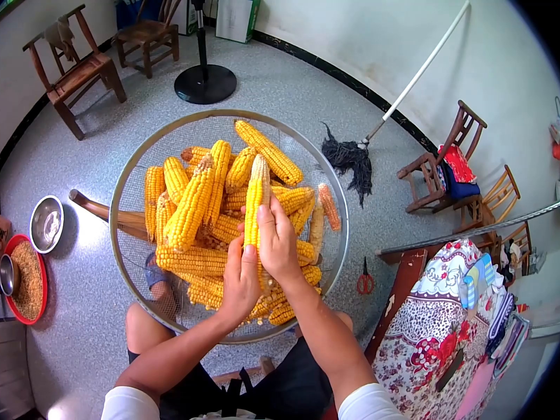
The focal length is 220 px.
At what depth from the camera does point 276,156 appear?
0.504 m

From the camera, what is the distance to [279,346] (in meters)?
0.763

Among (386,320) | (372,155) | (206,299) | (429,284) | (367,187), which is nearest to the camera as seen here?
(206,299)

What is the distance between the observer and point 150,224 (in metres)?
0.395

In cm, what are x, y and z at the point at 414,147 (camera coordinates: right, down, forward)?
(105.4, -47.8, 139.0)

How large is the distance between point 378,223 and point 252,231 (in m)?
0.940

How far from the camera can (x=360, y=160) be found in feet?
3.566

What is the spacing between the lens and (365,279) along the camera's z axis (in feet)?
3.148

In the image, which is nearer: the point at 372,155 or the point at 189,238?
the point at 189,238

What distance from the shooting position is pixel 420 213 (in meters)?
1.199

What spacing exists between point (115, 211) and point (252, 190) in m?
0.279

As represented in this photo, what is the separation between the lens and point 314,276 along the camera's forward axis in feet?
1.494

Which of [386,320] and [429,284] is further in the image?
[386,320]

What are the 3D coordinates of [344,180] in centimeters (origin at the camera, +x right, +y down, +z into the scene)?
(34.0, -15.3, 108.3)

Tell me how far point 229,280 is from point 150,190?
25.8 cm

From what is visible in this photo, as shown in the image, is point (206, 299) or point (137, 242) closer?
point (206, 299)

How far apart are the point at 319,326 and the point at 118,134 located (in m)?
1.187

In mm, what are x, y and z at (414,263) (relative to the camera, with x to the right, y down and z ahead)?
(568, 217, 755)

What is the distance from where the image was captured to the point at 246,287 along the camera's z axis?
0.296m

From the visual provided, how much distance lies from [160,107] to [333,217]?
1.066 m

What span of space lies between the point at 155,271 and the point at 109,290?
263mm

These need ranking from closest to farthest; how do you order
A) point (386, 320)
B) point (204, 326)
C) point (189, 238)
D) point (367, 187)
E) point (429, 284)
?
1. point (204, 326)
2. point (189, 238)
3. point (429, 284)
4. point (386, 320)
5. point (367, 187)

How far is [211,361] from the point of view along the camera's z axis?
66.8cm
